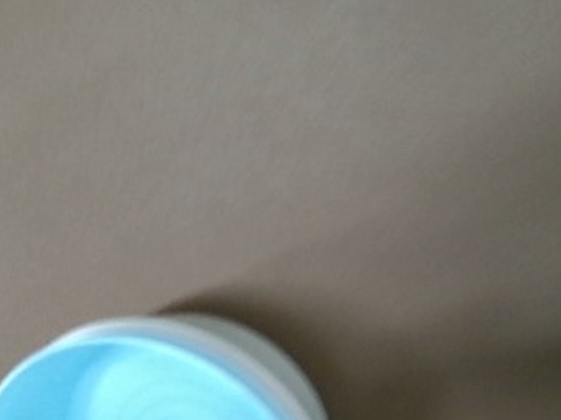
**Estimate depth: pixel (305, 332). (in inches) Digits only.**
11.0

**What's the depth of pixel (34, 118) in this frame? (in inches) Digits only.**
11.6

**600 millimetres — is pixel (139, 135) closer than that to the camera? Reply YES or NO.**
YES.

